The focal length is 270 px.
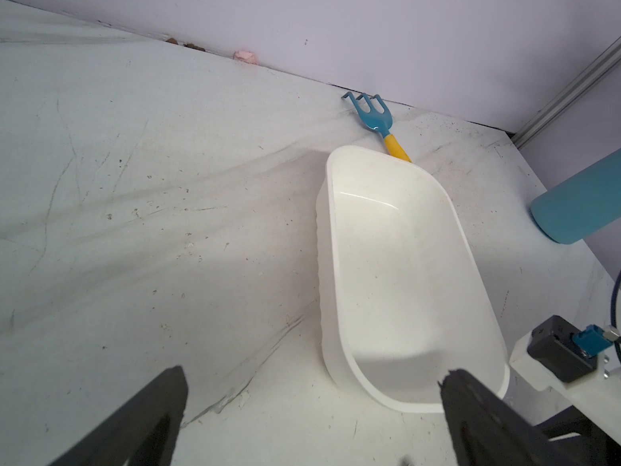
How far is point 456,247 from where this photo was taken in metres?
0.296

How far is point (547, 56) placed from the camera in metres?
0.530

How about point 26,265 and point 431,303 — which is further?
point 431,303

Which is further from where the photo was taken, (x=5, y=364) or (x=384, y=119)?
(x=384, y=119)

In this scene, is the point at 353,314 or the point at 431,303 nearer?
the point at 353,314

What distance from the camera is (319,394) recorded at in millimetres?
225

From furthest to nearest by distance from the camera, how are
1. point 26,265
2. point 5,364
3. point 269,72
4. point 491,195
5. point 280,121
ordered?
point 491,195
point 269,72
point 280,121
point 26,265
point 5,364

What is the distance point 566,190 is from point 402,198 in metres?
0.343

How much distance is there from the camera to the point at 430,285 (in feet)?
1.038

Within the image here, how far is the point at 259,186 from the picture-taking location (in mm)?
311

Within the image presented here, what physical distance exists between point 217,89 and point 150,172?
16.4 cm

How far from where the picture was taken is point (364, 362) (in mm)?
248

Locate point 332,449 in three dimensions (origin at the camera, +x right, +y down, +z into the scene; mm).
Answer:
(17, 157, 208)

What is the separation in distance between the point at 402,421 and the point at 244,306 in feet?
0.556

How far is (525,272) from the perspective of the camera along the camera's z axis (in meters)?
0.414

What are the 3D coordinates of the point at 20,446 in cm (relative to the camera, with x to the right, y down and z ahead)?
(-16.7, 11.5, 16.0)

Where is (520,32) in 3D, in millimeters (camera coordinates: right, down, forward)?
(383, -342, 476)

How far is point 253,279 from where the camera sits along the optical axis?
0.253 metres

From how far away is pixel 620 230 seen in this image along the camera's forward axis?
551 millimetres

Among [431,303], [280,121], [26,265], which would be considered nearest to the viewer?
[26,265]

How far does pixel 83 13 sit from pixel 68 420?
0.441 metres

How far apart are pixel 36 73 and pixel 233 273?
0.291 m

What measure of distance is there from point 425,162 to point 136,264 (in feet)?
1.472
